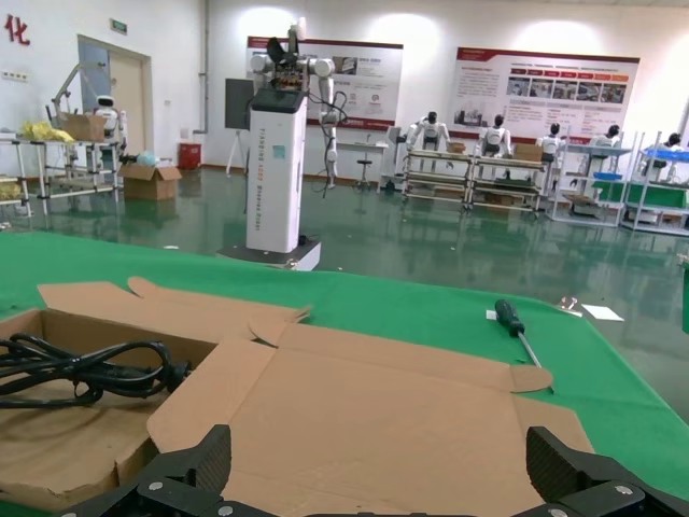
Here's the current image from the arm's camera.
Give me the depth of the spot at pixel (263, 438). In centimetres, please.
31.2 centimetres
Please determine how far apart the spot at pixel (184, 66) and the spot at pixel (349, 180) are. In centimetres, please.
331.5 centimetres
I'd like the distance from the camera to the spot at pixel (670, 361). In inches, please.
94.4 inches
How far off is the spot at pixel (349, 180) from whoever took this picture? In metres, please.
7.037 metres
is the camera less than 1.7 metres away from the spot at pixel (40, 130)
nope
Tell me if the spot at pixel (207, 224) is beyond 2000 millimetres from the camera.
yep
